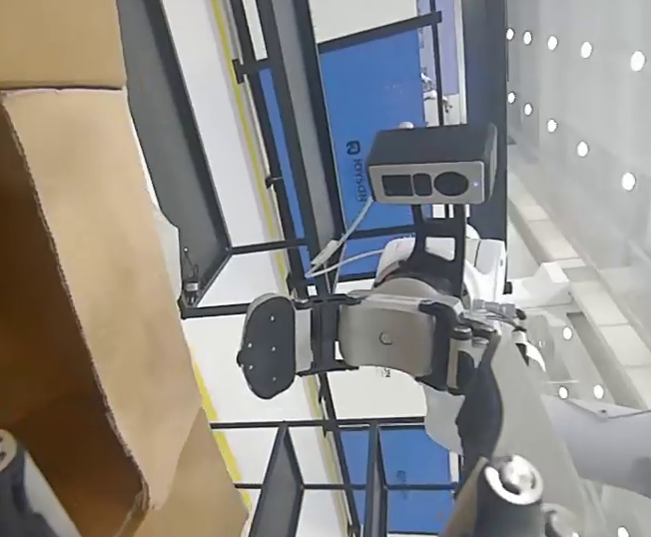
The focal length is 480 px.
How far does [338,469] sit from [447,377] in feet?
12.744

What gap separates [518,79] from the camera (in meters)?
6.901

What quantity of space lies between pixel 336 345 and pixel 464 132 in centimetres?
13.9

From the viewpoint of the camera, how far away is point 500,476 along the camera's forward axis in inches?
3.04

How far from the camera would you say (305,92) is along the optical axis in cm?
108.6

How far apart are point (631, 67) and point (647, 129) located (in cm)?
69.3

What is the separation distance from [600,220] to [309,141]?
245.35 inches

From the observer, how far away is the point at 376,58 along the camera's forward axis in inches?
108.35

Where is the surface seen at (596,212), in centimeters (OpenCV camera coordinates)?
(326.7, -66.8, 631.4)

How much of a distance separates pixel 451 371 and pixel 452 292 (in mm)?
92

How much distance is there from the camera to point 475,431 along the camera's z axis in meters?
0.109

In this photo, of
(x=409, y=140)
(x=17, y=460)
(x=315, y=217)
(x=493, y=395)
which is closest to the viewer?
(x=17, y=460)

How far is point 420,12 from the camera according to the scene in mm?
2701

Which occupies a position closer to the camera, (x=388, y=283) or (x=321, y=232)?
(x=388, y=283)

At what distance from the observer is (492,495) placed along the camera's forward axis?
7.3cm

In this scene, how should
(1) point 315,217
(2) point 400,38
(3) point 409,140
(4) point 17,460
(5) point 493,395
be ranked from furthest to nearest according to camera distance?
(2) point 400,38
(1) point 315,217
(3) point 409,140
(5) point 493,395
(4) point 17,460

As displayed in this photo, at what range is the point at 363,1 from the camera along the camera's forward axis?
2.661 m

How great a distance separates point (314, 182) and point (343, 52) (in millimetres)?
2019

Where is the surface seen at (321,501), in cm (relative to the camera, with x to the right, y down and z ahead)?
(-2.0, 185.6, 367.3)

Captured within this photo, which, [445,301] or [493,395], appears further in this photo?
[445,301]

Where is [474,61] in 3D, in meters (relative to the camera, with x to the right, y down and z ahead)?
(0.257, -0.359, 0.910)

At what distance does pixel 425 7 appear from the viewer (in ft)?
8.801

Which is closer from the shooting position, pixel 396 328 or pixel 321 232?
pixel 396 328
